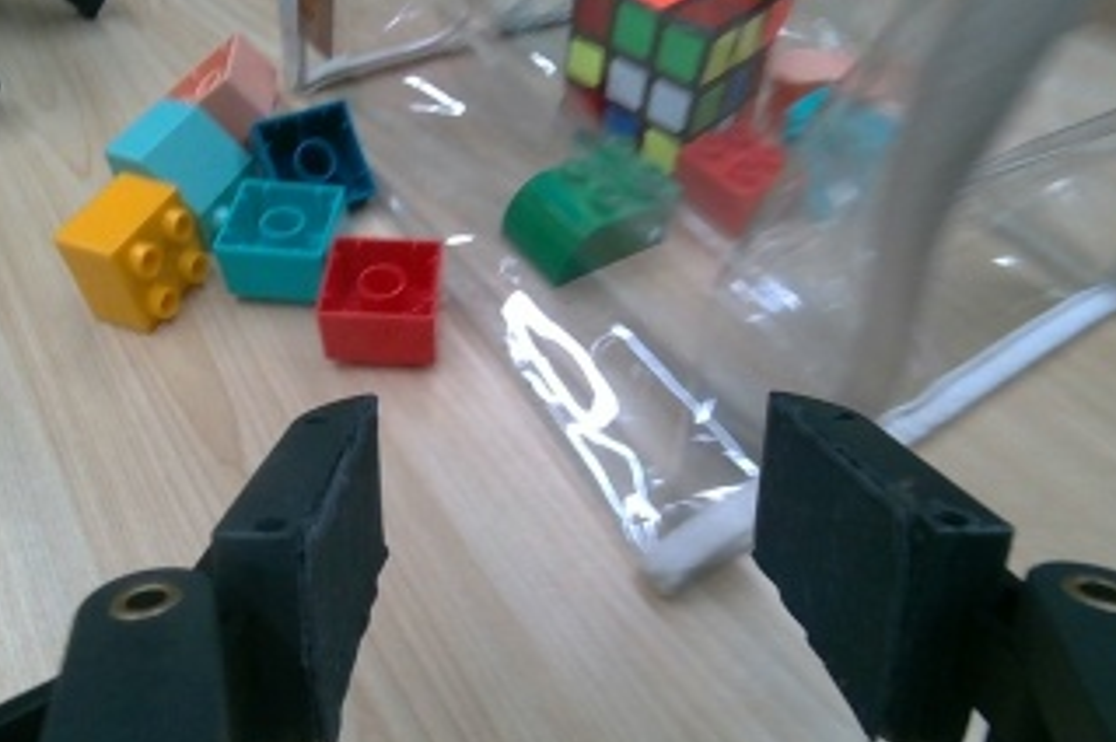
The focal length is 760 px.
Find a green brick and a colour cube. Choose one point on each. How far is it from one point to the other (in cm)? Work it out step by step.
Green brick: at (582, 215), depth ~ 23.6 cm
Colour cube: at (666, 43), depth ~ 24.4 cm
Gap across the image ~ 6.4 cm
Depth gap = 24.4 - 23.6 = 0.8 cm
Distance = sqrt(gap across the image**2 + depth gap**2) = sqrt(6.4**2 + 0.8**2) = 6.4 cm
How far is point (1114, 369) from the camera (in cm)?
23.3
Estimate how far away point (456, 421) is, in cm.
21.0
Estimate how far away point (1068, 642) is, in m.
0.058
